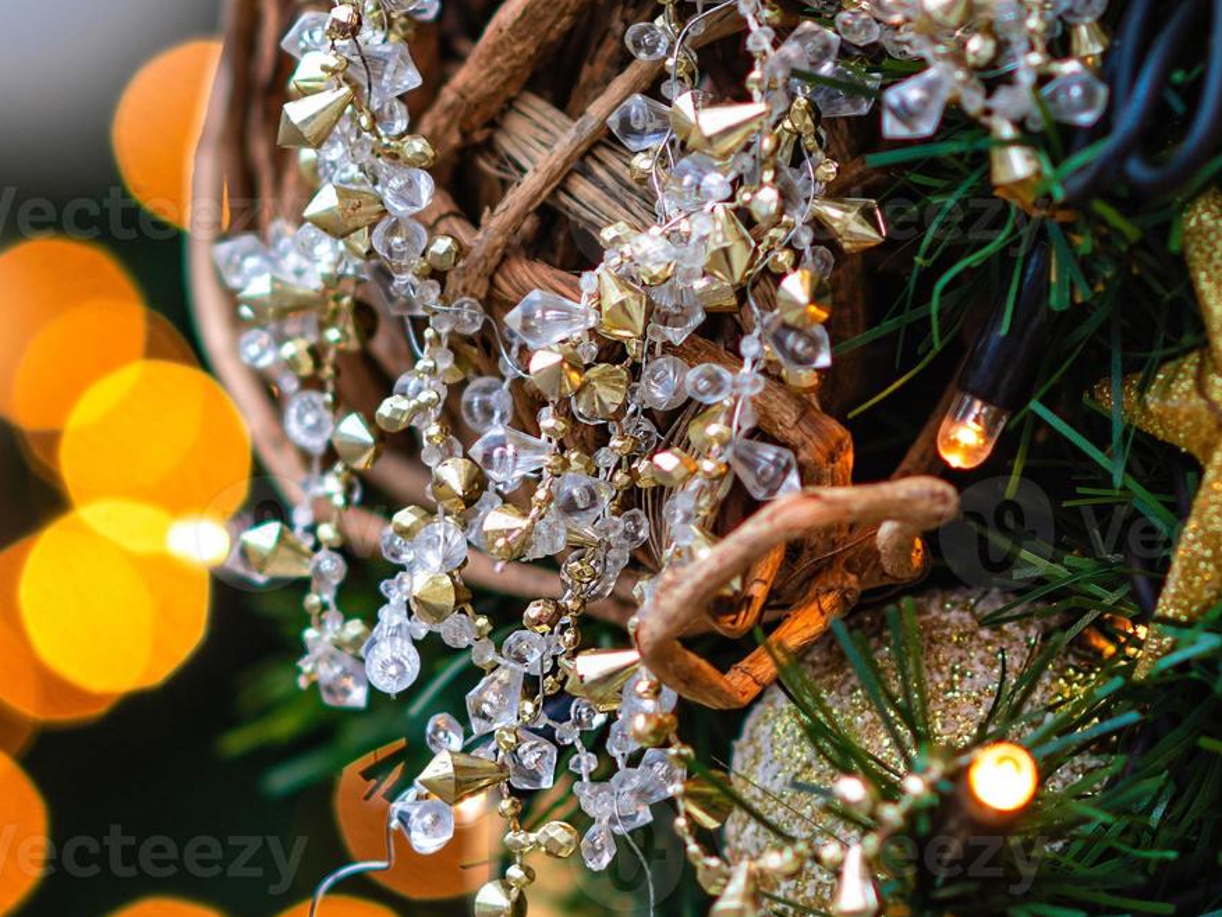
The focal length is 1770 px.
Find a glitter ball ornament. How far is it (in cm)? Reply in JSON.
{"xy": [853, 710], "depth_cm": 34.9}
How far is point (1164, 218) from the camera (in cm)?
31.2
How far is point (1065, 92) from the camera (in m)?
0.307
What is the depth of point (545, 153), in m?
0.358
